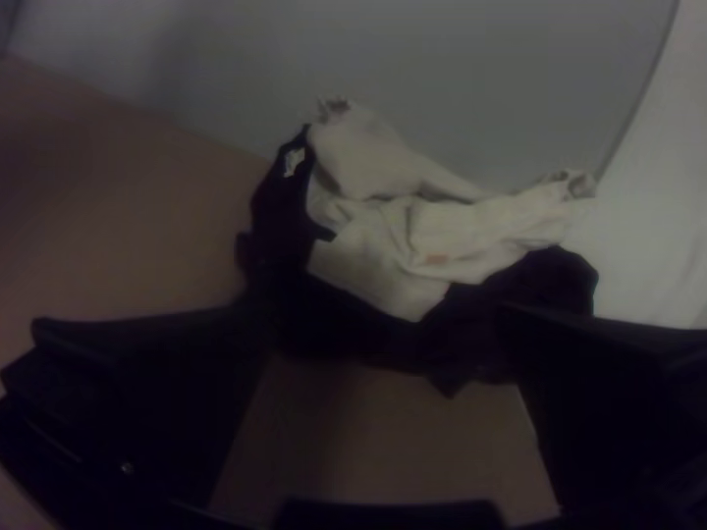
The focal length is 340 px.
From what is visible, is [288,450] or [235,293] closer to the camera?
[288,450]

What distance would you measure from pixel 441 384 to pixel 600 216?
27.34 inches

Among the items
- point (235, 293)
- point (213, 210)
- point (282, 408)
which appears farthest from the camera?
point (213, 210)

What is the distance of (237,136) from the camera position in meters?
0.633

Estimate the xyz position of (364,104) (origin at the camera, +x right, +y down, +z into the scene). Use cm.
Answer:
(1.7, -30.3, 58.9)

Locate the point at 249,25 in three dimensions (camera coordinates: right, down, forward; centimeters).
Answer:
(-21.9, -45.4, 51.2)

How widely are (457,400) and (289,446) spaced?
15.5 cm

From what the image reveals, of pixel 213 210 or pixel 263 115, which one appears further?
pixel 263 115

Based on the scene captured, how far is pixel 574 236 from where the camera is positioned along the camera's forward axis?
27.44 inches

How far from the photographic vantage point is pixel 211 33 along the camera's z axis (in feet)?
1.704

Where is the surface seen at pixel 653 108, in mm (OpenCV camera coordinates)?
(725, -362, 506)

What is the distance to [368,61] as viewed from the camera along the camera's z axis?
0.545 meters

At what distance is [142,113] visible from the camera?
47.1 centimetres

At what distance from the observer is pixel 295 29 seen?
0.517 meters

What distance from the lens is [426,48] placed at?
0.523m

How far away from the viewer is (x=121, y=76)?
558 mm

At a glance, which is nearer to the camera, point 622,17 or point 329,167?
point 329,167

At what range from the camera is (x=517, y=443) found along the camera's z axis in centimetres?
24.6

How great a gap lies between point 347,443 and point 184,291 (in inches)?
6.52

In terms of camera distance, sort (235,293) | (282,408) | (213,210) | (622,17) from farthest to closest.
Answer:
1. (622,17)
2. (213,210)
3. (235,293)
4. (282,408)

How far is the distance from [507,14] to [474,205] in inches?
21.03

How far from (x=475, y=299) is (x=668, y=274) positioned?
3.484ft

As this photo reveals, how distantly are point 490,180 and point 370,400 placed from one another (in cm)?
56.6
